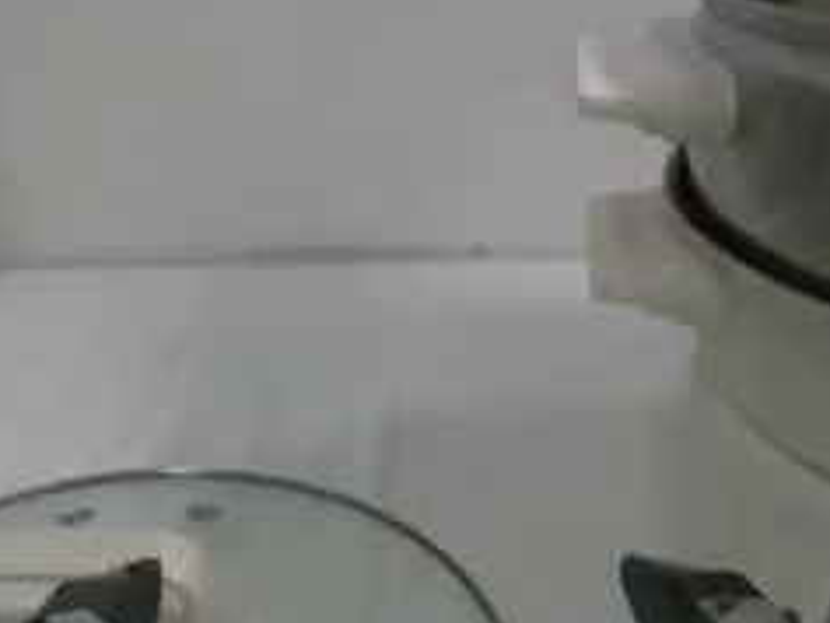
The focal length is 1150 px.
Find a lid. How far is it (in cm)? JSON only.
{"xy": [313, 600], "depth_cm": 43.0}
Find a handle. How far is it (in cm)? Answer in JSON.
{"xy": [656, 85], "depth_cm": 33.9}
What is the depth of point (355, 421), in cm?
55.6
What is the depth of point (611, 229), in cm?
40.5
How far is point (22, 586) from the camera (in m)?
0.355
